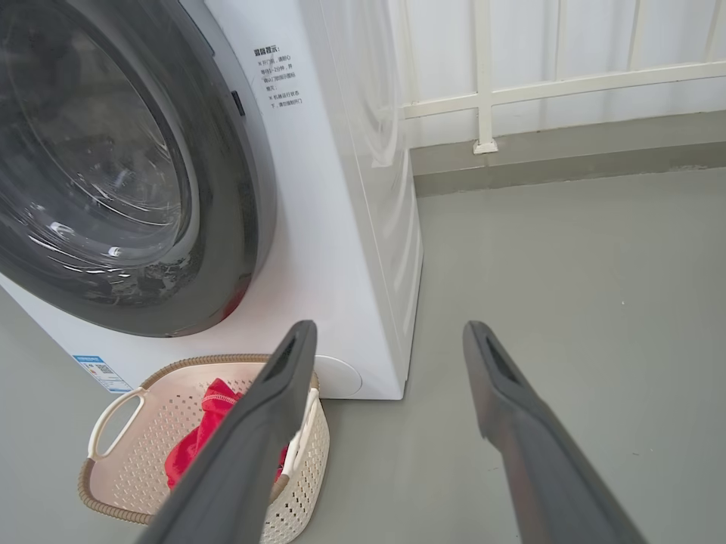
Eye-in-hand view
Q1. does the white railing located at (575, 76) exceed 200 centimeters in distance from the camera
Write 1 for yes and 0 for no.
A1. 0

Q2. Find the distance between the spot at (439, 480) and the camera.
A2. 48.5 centimeters.

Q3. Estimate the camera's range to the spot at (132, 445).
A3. Around 54.1 centimeters.

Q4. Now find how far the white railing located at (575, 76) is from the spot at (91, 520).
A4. Close to 153.2 centimeters.

